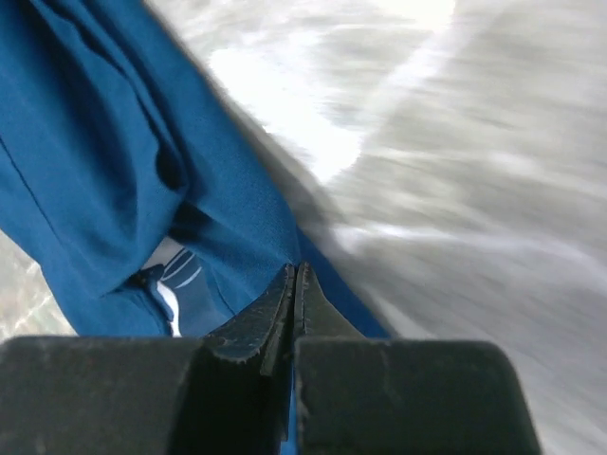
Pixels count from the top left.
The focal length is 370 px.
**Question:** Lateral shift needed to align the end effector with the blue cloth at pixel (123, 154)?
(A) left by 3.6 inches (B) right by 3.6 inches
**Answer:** A

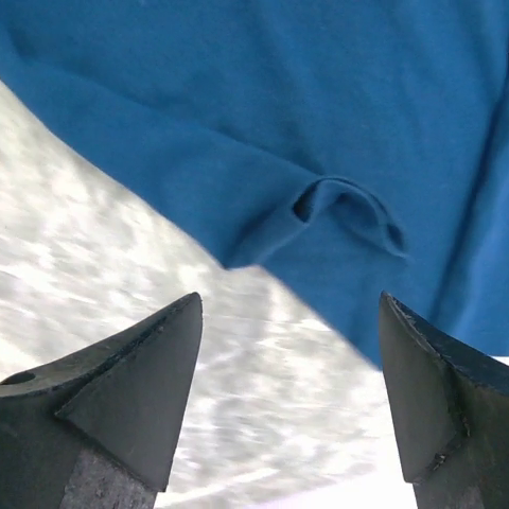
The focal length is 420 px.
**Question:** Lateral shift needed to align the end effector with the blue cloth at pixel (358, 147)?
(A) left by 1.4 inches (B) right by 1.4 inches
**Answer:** B

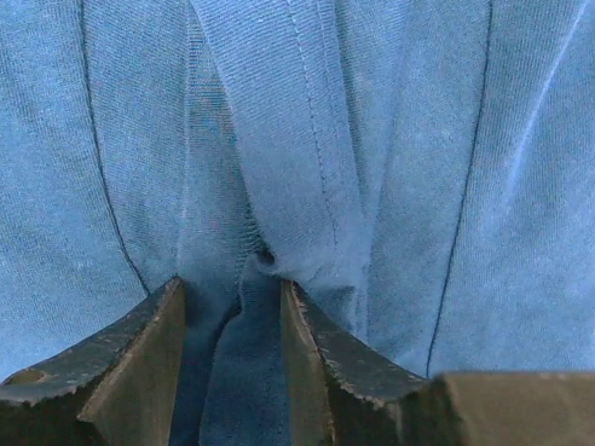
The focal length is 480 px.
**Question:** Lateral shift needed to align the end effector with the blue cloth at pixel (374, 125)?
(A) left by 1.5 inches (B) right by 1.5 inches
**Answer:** B

